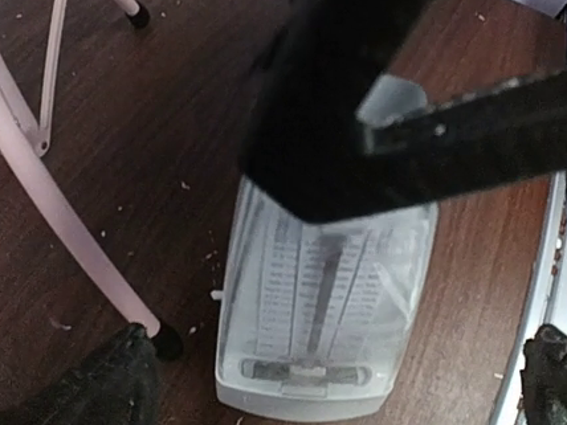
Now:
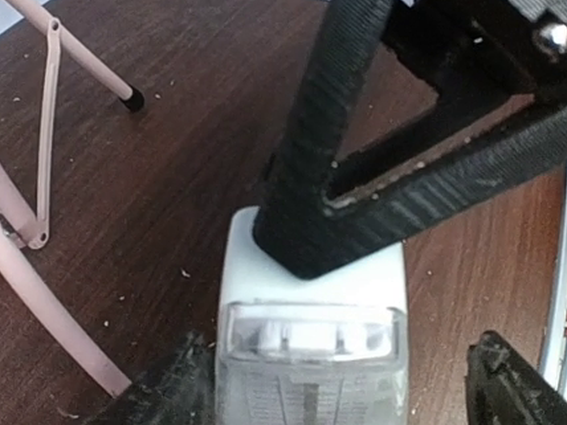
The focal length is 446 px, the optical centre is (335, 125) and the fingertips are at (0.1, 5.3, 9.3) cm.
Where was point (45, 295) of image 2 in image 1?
[52, 190]
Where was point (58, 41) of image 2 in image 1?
out of view
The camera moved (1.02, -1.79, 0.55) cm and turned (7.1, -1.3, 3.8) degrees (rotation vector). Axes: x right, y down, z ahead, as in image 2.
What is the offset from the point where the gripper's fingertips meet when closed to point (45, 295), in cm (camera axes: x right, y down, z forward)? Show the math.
Same point in image 1: (52, 190)
Lens distortion: too large to triangulate
Depth by eye ≈ 15.2 cm
Right of the camera ≈ -12.3 cm
Down from the camera ≈ 7.2 cm
Offset = (right, down, depth) − fingertips = (-12.3, 7.2, 15.2) − (0.1, 5.3, 9.3) = (-12.4, 1.9, 5.9) cm
If I closed now, would that point be between the fingertips? no
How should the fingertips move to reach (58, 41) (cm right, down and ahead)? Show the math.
Same point in image 1: out of view, so can't triangulate
Depth by eye ≈ 25.4 cm
Right of the camera ≈ -18.4 cm
Down from the camera ≈ -5.6 cm
Offset = (right, down, depth) − fingertips = (-18.4, -5.6, 25.4) − (0.1, 5.3, 9.3) = (-18.5, -10.9, 16.1) cm
If I closed now, would that point be between the fingertips? no
